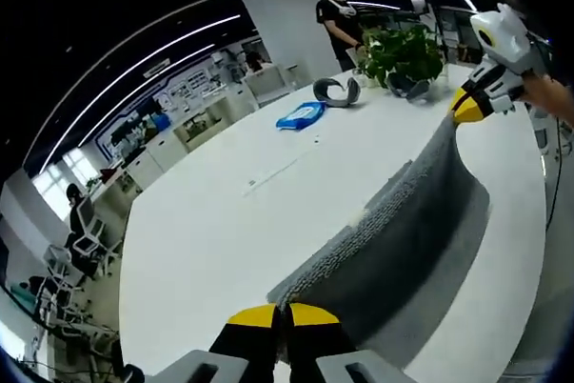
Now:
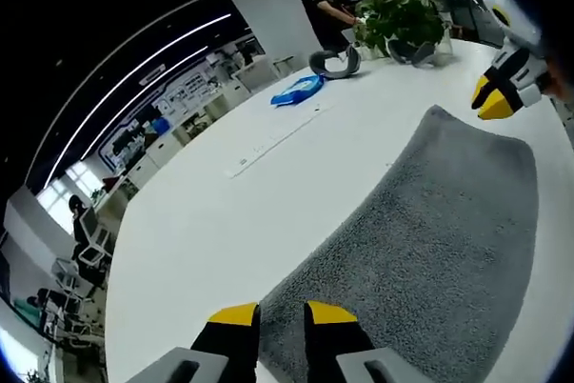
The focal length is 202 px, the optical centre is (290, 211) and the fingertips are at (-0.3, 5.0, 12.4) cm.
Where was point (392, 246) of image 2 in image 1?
[376, 258]
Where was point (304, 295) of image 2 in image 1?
[296, 298]
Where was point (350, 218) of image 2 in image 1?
[341, 233]
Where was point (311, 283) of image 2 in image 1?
[305, 287]
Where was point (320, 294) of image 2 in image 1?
[311, 296]
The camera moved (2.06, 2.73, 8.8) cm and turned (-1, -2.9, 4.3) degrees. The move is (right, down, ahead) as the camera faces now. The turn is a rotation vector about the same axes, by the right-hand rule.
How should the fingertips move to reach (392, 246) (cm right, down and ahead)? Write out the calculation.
Match in image 1: (376, 258)
Lens distortion: too large to triangulate
Depth ≈ 14.8 cm
Right of the camera ≈ 8.3 cm
Down from the camera ≈ 2.8 cm
From the fingertips = (right, down, depth) - fingertips = (8.3, 2.8, 14.8) - (-0.3, 5.0, 12.4) = (8.6, -2.2, 2.4) cm
Is that point where the fingertips would close? no
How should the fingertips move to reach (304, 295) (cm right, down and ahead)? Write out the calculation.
Match in image 1: (296, 298)
Lens distortion: small
With the camera's turn undone = (296, 298) rotated by (1, 2.9, -4.3) degrees = (313, 293)
Shift in x = 313 - 304 = 9 px, too small to triangulate
Depth ≈ 15.0 cm
Right of the camera ≈ 1.0 cm
Down from the camera ≈ 6.7 cm
From the fingertips = (right, down, depth) - fingertips = (1.0, 6.7, 15.0) - (-0.3, 5.0, 12.4) = (1.3, 1.7, 2.6) cm
Is that point where the fingertips would close? no
